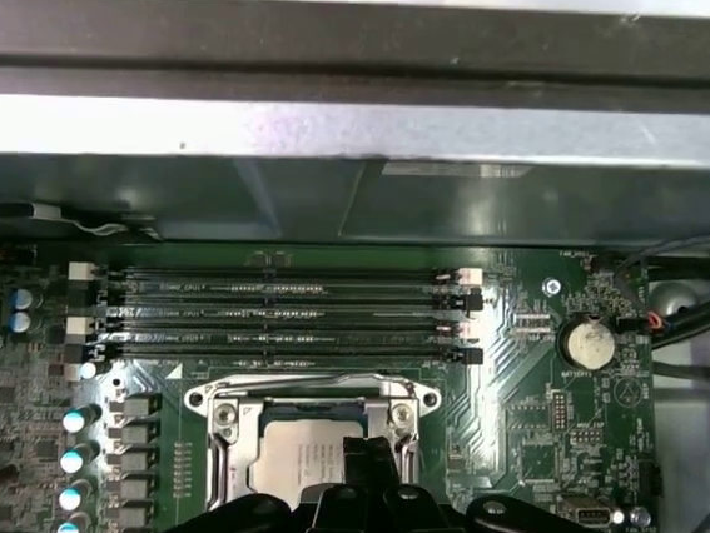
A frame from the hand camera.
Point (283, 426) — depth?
7.5 inches
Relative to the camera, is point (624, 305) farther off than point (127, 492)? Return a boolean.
true
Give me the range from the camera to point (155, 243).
7.9 inches
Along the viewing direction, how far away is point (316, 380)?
7.8 inches
